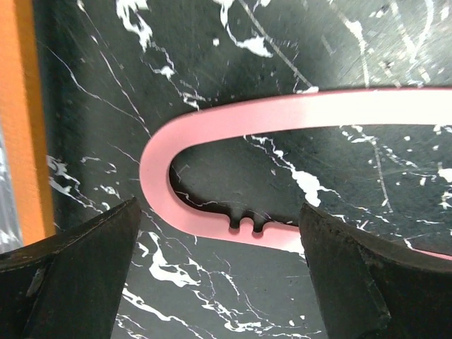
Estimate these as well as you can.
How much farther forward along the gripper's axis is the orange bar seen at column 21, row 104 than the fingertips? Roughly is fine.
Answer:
approx. 3 cm
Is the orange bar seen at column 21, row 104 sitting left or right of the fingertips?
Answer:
left
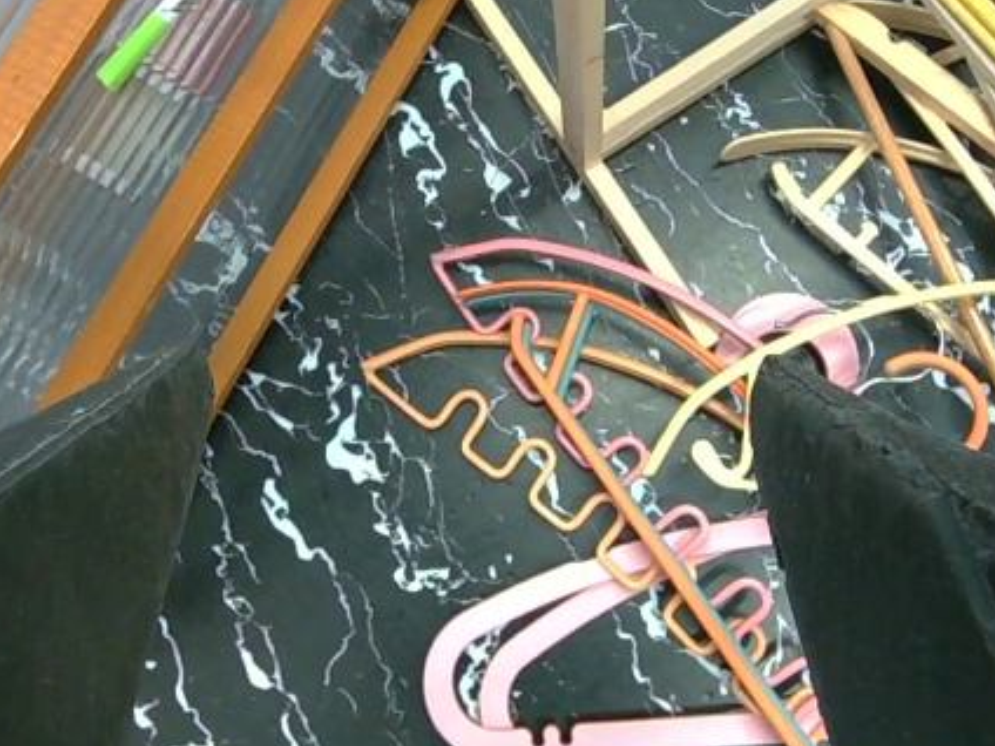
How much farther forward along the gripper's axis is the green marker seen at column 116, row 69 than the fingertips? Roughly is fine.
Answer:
approx. 26 cm
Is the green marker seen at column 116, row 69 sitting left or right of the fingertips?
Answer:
left
